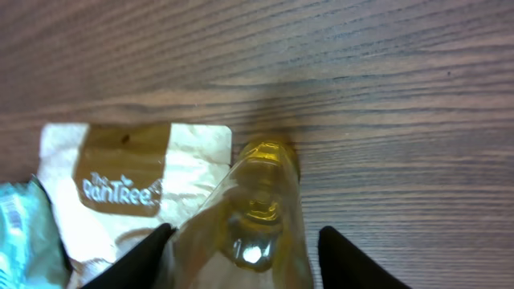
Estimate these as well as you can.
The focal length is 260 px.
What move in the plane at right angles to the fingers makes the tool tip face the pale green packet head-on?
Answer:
Left: 6.8 inches, down: 3.9 inches
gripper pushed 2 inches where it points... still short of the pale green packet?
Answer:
Yep
